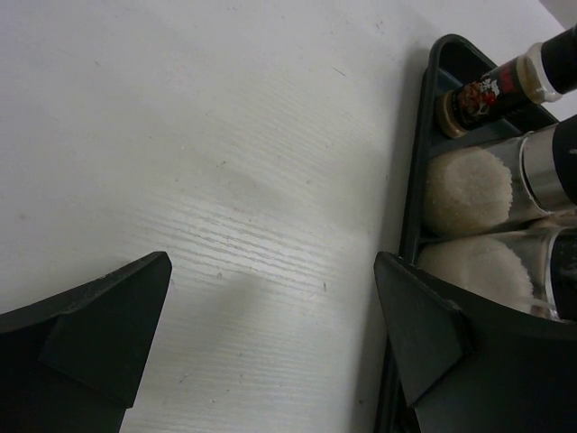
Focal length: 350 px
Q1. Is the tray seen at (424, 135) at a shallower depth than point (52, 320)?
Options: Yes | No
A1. No

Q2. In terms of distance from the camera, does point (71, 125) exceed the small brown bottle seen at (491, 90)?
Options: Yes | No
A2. No

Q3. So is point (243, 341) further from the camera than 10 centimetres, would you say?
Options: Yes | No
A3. Yes

